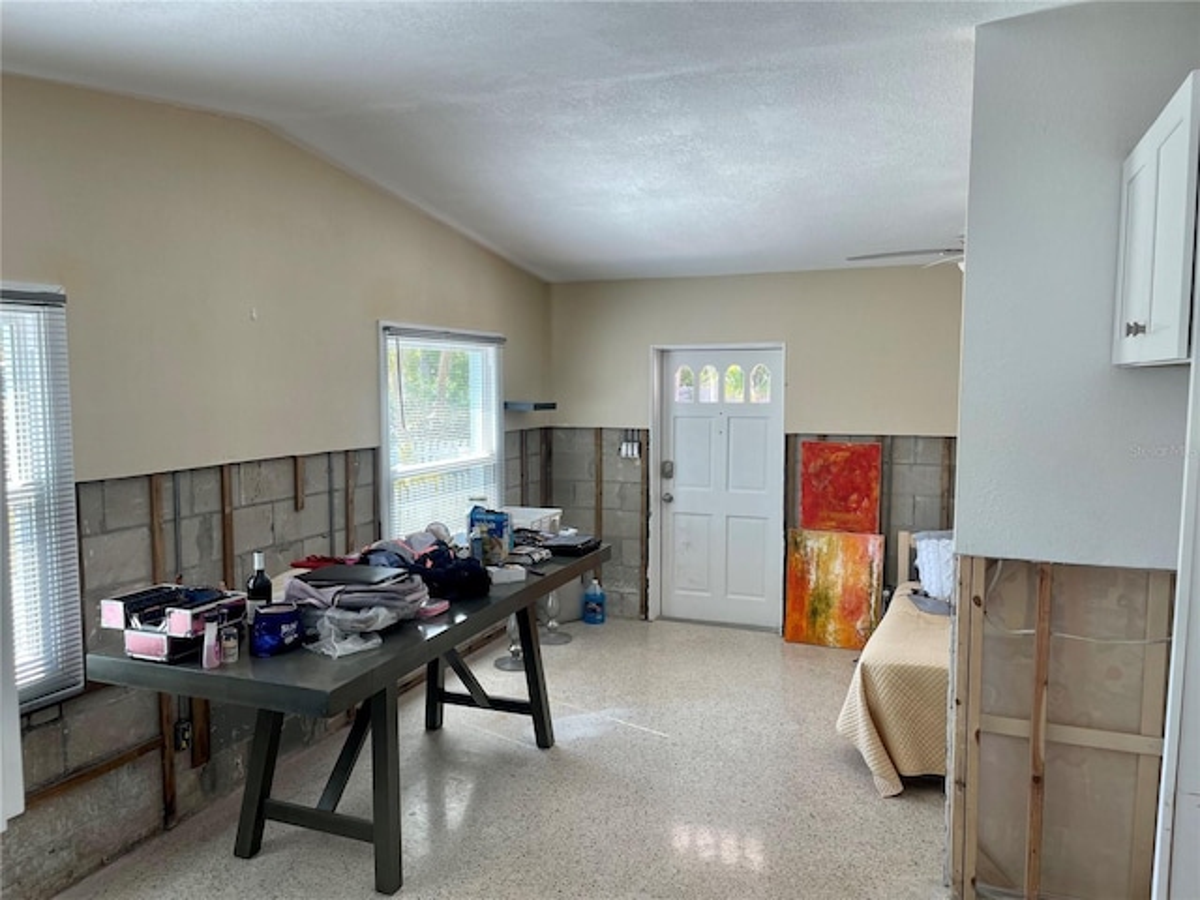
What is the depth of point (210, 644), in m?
2.259
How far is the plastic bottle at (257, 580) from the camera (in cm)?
258.8
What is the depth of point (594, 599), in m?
5.629
